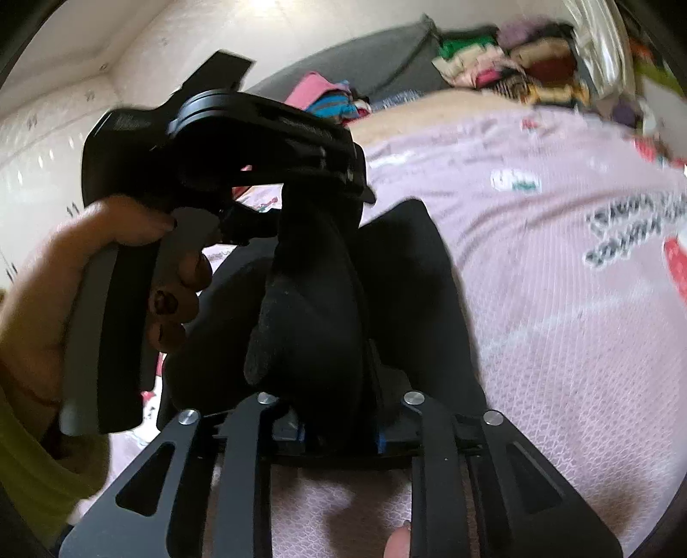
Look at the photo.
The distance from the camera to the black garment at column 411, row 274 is 18.3cm.
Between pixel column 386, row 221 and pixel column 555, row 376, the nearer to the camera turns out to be pixel column 555, row 376.
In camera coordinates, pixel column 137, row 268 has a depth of 8.2cm.
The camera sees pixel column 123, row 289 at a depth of 7.5cm.
